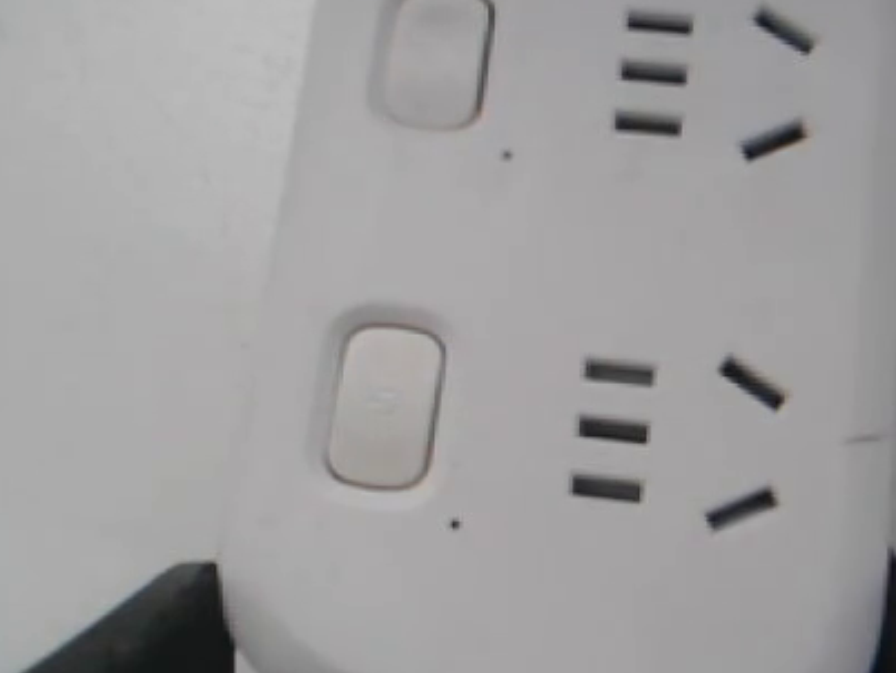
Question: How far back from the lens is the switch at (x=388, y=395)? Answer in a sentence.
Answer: The distance from the camera to the switch at (x=388, y=395) is 11.2 cm.

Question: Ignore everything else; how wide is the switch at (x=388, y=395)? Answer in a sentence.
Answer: For the switch at (x=388, y=395), the width is 1.0 cm.

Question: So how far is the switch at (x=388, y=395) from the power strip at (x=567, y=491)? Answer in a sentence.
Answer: The direct distance between the switch at (x=388, y=395) and the power strip at (x=567, y=491) works out to 2.1 cm.

